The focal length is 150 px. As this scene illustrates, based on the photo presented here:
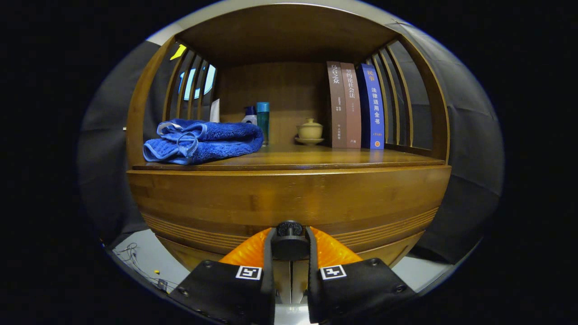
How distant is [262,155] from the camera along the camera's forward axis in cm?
21.4

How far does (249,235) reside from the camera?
0.484 feet

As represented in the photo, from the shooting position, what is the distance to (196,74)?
0.874 ft

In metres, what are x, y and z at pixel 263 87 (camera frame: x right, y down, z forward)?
(-0.098, -0.315, 0.423)

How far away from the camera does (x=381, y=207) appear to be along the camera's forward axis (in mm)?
147

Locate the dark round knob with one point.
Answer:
[289, 229]

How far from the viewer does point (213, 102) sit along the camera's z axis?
14.30 inches

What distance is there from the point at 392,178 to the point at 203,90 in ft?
1.712

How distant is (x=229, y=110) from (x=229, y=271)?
51.2 cm

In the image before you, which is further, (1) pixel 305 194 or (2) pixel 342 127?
(2) pixel 342 127

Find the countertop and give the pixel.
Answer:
(316, 159)

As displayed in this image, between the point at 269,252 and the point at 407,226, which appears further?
the point at 407,226

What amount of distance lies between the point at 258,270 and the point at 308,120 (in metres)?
0.397

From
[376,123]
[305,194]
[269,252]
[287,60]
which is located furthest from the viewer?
[287,60]

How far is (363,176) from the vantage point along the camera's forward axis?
0.459 ft

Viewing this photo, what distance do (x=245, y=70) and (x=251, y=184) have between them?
519 millimetres

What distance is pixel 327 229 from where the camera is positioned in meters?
0.150

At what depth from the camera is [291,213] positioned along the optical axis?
145mm

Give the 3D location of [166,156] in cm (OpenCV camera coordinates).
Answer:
(-16.3, -1.7, 14.0)
